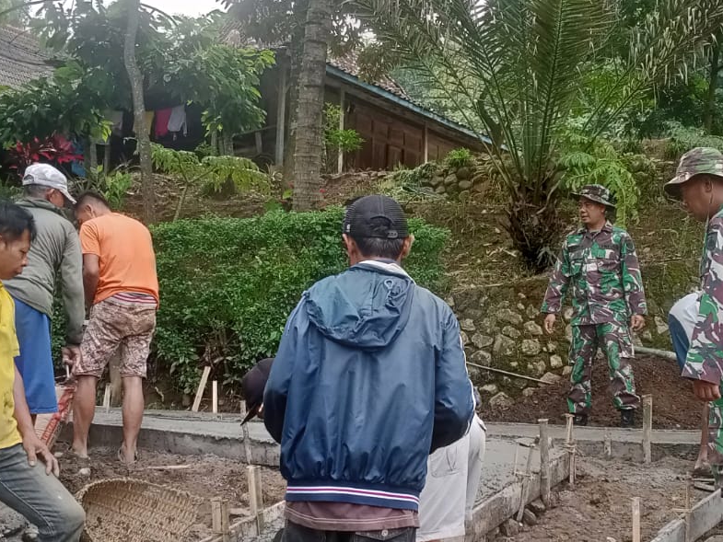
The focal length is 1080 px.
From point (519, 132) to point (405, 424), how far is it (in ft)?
23.6

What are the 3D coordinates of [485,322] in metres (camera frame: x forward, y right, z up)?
(9.30, 1.08, -0.45)

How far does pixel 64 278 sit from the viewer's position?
18.0 feet

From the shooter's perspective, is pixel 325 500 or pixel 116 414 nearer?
pixel 325 500

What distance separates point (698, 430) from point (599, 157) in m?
2.69

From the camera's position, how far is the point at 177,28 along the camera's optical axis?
45.6 feet

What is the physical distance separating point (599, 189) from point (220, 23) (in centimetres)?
908

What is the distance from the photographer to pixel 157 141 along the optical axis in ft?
54.0

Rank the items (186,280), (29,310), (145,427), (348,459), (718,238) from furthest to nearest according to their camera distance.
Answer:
(186,280)
(145,427)
(29,310)
(718,238)
(348,459)

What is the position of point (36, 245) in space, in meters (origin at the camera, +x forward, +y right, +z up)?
(5.36, -1.58, 0.12)

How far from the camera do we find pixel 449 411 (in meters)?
2.92

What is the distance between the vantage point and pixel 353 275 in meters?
2.94

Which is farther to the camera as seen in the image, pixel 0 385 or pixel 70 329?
pixel 70 329

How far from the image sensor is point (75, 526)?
393 centimetres

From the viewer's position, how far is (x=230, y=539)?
465 centimetres

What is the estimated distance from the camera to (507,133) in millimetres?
9644

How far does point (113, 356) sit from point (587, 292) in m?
3.18

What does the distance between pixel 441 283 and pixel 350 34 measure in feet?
37.0

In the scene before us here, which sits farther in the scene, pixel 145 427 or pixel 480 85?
pixel 480 85

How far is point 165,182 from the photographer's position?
15089 mm

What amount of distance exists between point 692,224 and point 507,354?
3.52 metres

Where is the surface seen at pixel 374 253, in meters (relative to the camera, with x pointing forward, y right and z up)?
(3.00, 0.04, 0.05)

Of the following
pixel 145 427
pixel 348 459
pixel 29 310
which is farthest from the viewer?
pixel 145 427
